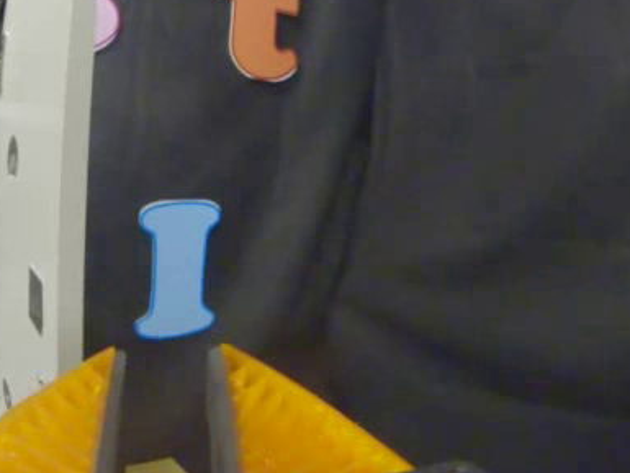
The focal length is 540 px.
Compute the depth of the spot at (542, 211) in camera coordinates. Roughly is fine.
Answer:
881 mm from the camera.
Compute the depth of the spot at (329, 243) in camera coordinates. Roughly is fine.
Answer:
1058 mm from the camera.
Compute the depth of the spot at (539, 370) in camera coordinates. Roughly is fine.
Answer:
824 mm from the camera.
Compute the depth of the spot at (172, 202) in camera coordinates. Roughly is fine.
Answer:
860 mm from the camera.
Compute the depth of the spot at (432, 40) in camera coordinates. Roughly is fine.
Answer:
1085 mm from the camera.
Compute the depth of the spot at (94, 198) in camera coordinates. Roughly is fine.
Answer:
791 mm from the camera.
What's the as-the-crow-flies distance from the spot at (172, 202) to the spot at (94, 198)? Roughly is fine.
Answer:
It's about 134 mm.
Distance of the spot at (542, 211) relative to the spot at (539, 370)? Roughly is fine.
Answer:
I get 305 mm.
